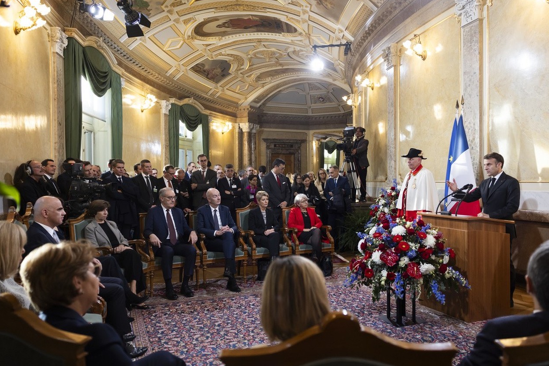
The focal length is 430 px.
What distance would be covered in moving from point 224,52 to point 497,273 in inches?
445

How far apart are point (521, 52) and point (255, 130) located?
44.6 ft

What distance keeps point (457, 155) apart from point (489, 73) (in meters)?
1.12

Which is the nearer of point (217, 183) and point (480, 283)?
point (480, 283)

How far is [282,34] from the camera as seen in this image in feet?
39.2

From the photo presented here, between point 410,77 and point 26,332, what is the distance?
7013 millimetres

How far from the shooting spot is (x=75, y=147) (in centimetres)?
720

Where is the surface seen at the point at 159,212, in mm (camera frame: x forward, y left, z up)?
(4986, 1308, -333)

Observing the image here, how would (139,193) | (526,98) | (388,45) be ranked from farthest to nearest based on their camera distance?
(388,45)
(139,193)
(526,98)

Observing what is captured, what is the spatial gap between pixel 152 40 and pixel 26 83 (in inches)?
213

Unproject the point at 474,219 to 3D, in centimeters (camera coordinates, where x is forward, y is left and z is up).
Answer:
(357, -170, -31)

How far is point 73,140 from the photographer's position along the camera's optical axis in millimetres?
7194

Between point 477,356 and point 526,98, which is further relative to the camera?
point 526,98

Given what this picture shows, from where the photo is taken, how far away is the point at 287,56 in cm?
1425

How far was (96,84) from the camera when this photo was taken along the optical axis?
8.23 metres

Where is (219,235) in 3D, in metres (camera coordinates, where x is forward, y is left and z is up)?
(5.26, 0.66, -0.64)

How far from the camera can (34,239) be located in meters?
3.24

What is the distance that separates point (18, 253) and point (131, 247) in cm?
249

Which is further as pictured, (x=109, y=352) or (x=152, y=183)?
(x=152, y=183)

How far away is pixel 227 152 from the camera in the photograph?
1725 centimetres

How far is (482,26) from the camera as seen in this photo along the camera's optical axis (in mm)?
5427

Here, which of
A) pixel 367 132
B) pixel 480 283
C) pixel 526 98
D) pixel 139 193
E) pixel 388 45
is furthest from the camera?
pixel 367 132

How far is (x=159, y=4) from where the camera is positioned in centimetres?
941
